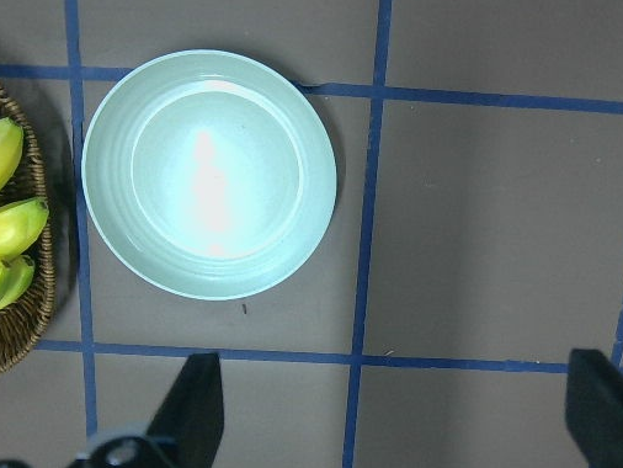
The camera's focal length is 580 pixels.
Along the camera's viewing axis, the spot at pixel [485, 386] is five hundred twenty-three millimetres out.
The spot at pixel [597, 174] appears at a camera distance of four hundred sixty-seven millimetres.
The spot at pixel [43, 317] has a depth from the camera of four hundred seventy-nine millimetres.
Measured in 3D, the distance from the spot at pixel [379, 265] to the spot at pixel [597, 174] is one hundred ninety-nine millimetres.
